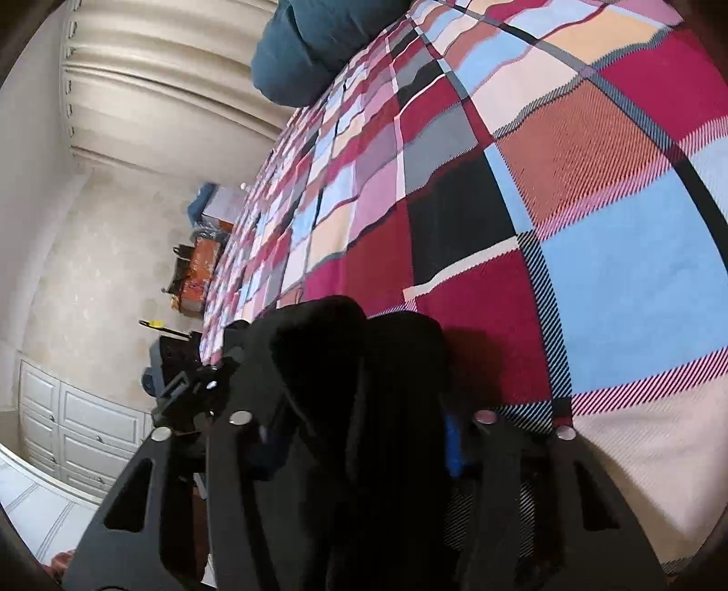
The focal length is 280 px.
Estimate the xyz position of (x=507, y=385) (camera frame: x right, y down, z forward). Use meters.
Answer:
(0.054, 0.034, 0.091)

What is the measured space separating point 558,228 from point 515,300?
3.4 centimetres

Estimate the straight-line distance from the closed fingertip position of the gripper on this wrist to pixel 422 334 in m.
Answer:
0.038

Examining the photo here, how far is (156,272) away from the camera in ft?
6.609

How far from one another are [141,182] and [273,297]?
9.447 ft

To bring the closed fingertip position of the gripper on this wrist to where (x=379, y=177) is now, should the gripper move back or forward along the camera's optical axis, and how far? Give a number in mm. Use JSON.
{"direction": "forward", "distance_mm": 103}

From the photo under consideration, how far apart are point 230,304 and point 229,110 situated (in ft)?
4.832

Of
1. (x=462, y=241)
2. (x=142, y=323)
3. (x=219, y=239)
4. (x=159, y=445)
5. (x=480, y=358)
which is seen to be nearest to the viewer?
(x=159, y=445)

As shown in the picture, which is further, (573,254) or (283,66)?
(283,66)

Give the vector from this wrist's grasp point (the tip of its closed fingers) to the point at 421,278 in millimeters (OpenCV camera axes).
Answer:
(30, -45, 22)

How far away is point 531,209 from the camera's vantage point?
101 millimetres

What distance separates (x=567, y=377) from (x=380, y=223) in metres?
0.166

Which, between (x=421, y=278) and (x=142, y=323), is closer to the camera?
(x=421, y=278)

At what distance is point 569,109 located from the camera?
85mm

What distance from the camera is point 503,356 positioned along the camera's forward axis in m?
0.097

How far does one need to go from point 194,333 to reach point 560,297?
2354mm

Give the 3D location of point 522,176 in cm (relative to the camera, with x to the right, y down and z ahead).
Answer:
(7.4, -5.6, 10.8)

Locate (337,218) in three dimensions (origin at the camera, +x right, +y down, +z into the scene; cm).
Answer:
(-2.7, -7.7, 27.8)

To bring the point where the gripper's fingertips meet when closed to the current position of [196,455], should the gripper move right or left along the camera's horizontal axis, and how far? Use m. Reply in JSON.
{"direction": "left", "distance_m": 0.053}

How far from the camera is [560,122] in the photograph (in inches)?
3.56

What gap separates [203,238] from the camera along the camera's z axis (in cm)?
205.8

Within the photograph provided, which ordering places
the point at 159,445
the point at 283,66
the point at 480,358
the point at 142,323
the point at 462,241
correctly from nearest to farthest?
1. the point at 159,445
2. the point at 480,358
3. the point at 462,241
4. the point at 283,66
5. the point at 142,323

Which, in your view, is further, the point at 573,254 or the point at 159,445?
the point at 573,254

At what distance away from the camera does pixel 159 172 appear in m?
1.868

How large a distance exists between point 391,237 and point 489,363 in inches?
4.49

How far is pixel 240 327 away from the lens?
0.317 m

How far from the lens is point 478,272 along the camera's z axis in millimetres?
119
